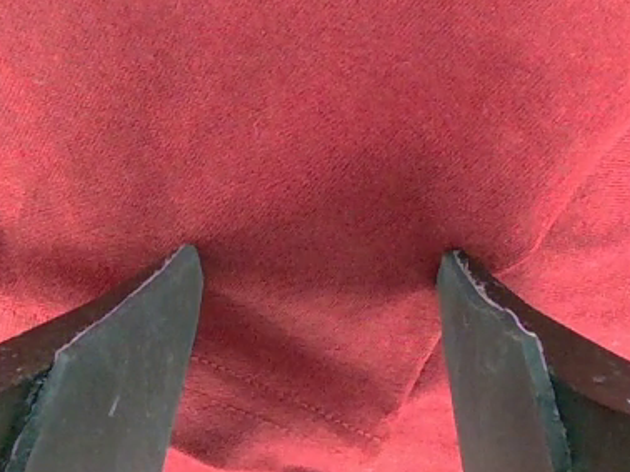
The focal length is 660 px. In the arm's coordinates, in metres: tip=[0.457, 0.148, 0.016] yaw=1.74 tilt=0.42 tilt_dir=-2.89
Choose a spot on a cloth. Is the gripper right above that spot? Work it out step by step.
Cloth: pixel (324, 34)
Where the gripper would land: (317, 266)
Offset right in the picture: about 0.002 m
Offset up in the picture: about 0.054 m
Picture right, in the arm's axes = (cos(yaw), sin(yaw)) = (cos(1.74), sin(1.74)) = (-0.168, 0.986)
Picture up, in the arm's axes = (-sin(yaw), cos(yaw)) = (-0.986, -0.168)
Move = offset right * picture right + offset up * picture up = 0.002 * (-0.168, 0.986) + 0.054 * (-0.986, -0.168) = (-0.054, -0.007) m
Goal = tip + move = (0.457, 0.148) + (-0.054, -0.007) = (0.403, 0.141) m
Distance to move = sqrt((-0.054)^2 + (-0.007)^2) = 0.054 m
Lined up (within 0.02 m)? 0.054 >= 0.02, so no
